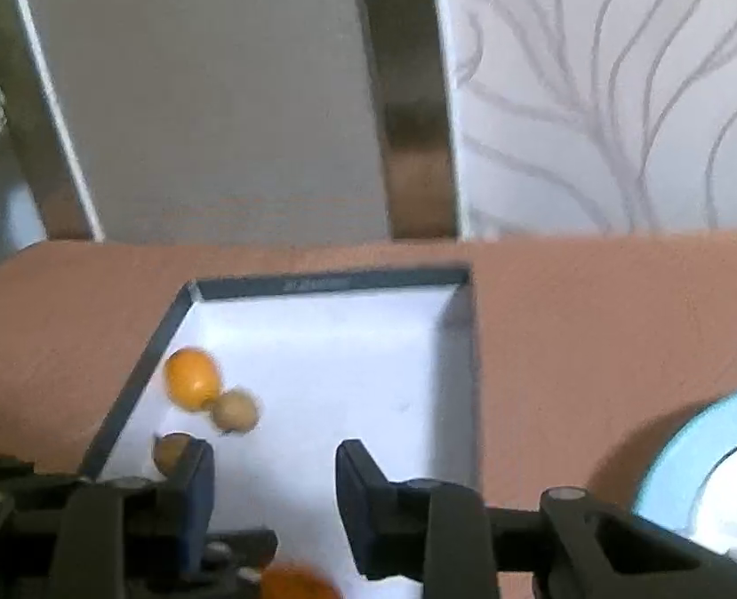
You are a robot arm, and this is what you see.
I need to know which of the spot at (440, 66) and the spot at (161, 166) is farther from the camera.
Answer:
the spot at (161, 166)
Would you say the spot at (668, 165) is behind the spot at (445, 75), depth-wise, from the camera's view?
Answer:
yes
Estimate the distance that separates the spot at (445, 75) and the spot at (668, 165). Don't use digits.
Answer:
two hundred twenty-six millimetres
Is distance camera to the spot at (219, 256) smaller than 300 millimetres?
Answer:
no
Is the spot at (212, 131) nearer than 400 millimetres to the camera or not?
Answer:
no
